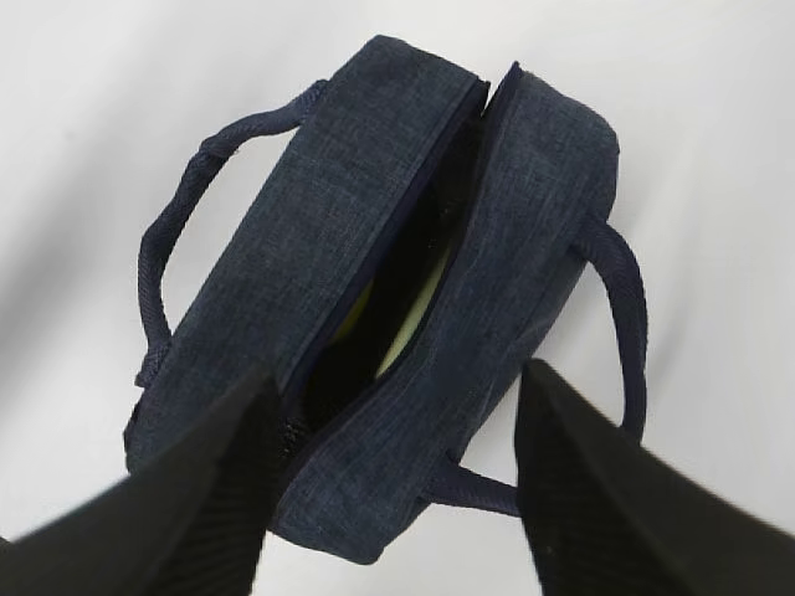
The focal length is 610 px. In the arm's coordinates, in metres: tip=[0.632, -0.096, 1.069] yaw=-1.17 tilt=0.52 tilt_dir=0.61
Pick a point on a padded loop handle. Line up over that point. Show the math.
Padded loop handle: pixel (219, 148)
Going straight down, the gripper lands at: (423, 365)
Gap right in the image: about -0.105 m
Gap up in the image: about 0.105 m
Image right, in the arm's axes = (cos(yaw), sin(yaw)) = (cos(-1.17), sin(-1.17)) = (0.390, -0.921)
Image up, in the arm's axes = (-sin(yaw), cos(yaw)) = (0.921, 0.390)
Move = gap right * image right + gap up * image up = -0.105 * (0.390, -0.921) + 0.105 * (0.921, 0.390) = (0.056, 0.138) m
Goal = tip + move = (0.632, -0.096) + (0.056, 0.138) = (0.688, 0.042) m
Length of the move = sqrt(0.056^2 + 0.138^2) = 0.149 m
Already lined up (within 0.02 m)? 0.149 >= 0.02, so no
